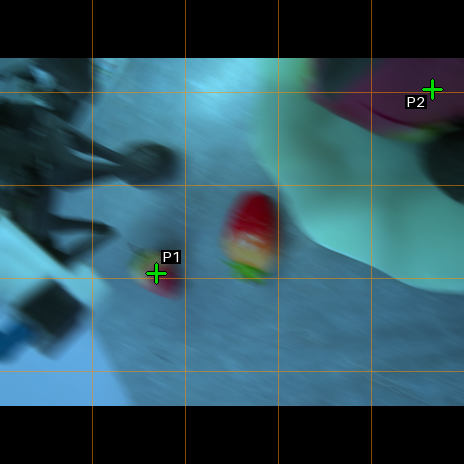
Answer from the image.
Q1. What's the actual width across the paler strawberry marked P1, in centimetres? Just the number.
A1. 6.1

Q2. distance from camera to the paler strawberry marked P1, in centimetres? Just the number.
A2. 31.3

